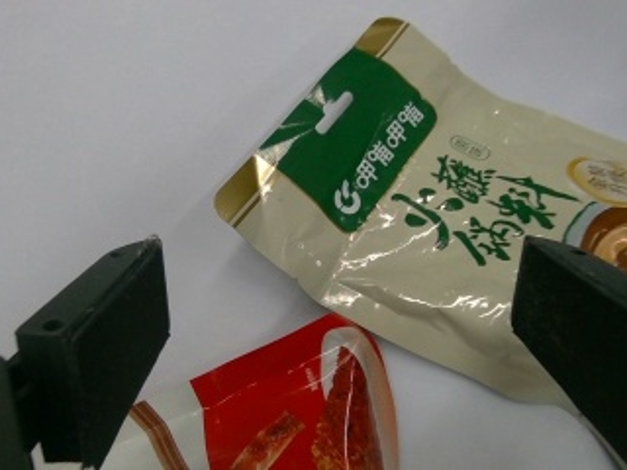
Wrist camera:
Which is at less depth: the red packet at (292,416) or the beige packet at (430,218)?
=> red packet
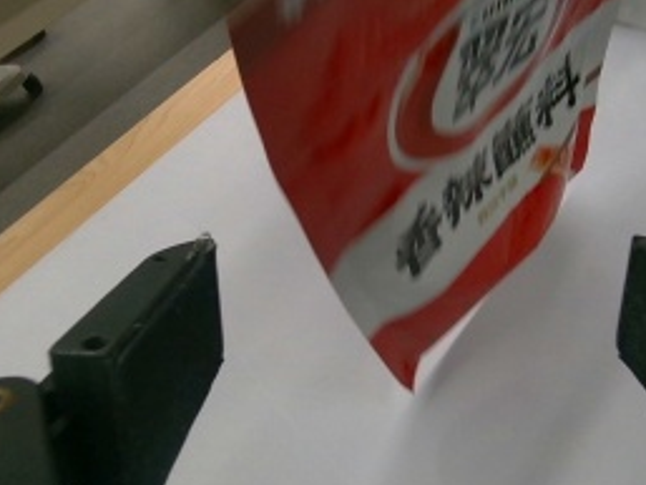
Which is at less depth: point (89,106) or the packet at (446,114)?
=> packet at (446,114)
